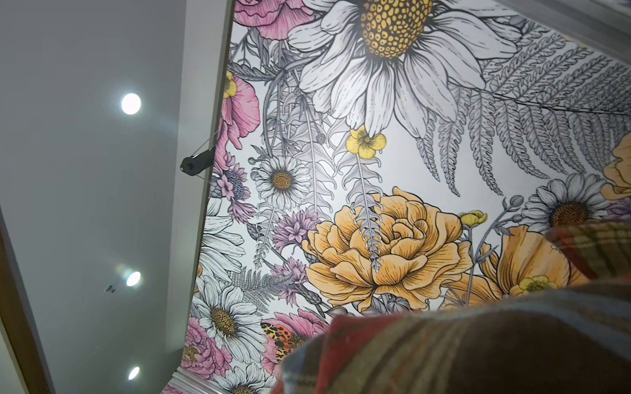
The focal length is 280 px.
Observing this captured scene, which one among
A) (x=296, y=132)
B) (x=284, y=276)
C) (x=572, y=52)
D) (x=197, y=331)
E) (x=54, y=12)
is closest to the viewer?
(x=572, y=52)

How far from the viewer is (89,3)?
139.9 cm

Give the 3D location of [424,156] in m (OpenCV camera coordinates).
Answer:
(0.188, -0.063, 0.464)

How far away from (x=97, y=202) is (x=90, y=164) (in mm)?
247

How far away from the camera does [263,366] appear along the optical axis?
0.845 m

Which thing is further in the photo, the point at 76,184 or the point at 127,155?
the point at 127,155

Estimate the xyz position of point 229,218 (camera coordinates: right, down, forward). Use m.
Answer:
(-0.199, 0.051, 0.668)

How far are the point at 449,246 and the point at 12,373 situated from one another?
2509 millimetres

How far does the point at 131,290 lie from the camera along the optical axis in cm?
239.1

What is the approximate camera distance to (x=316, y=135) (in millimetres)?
516

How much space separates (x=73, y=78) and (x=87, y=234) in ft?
2.872

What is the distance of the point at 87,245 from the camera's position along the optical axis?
1.863 m

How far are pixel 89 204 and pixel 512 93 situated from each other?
2.134 metres

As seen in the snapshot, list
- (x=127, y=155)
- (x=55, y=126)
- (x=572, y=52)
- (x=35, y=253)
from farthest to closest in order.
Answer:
(x=127, y=155) > (x=35, y=253) > (x=55, y=126) > (x=572, y=52)

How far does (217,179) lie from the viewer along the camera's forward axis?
63.4cm

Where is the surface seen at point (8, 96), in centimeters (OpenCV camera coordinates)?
(-124.6, -38.7, 126.1)

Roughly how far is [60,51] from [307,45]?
148.2cm

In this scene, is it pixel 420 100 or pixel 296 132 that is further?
pixel 296 132

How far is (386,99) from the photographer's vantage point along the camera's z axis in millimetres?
451

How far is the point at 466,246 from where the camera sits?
498mm

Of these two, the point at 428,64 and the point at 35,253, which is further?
the point at 35,253

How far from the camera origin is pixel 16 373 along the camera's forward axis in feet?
5.705

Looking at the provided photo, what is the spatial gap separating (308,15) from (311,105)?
12.6 centimetres
